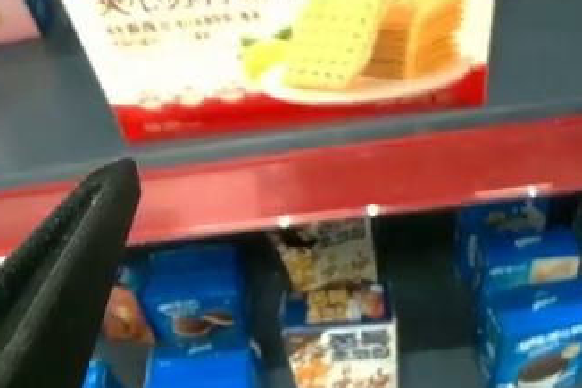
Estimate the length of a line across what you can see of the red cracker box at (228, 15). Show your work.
Real size ≈ 19.4 cm
Edge pixels: (70, 15), (491, 15)
Size in the image = 491 - 70 = 421 px
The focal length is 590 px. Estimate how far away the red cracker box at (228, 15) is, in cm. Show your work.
Depth = focal length × real size / size in the image = 590 × 19.4 / 421 = 27.2 cm
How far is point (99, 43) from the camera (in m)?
0.28
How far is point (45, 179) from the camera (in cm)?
32.0
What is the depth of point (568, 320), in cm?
53.3
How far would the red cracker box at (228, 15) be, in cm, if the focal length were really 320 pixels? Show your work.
Depth = focal length × real size / size in the image = 320 × 19.4 / 421 = 14.7 cm
